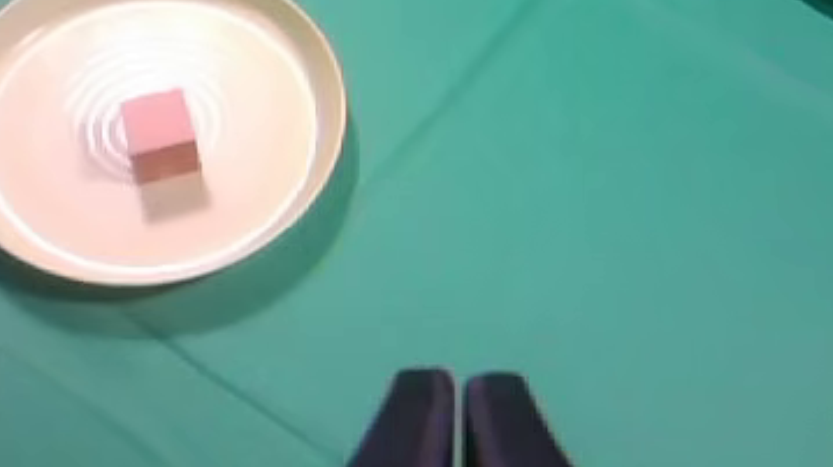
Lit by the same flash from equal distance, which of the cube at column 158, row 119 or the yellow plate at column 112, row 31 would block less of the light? the cube
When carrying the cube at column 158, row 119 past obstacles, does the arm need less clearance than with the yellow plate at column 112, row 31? yes
